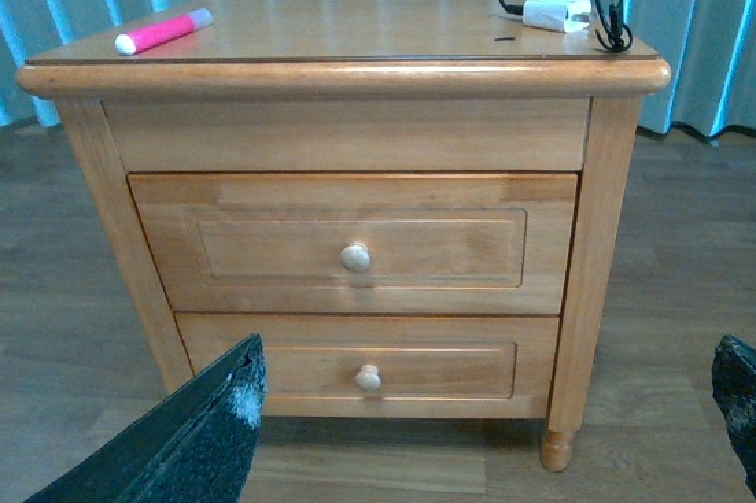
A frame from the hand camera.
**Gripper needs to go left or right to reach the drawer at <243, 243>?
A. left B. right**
A

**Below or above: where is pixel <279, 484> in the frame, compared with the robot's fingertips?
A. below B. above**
A

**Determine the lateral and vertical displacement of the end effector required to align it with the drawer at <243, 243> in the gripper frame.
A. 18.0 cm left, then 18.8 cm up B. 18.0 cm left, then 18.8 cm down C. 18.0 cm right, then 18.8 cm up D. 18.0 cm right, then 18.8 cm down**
B

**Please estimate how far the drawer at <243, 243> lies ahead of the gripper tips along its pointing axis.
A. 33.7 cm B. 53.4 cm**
A

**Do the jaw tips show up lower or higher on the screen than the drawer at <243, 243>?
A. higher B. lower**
B

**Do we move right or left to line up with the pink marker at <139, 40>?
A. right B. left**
B

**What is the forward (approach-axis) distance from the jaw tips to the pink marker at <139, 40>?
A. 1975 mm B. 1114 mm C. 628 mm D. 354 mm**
D

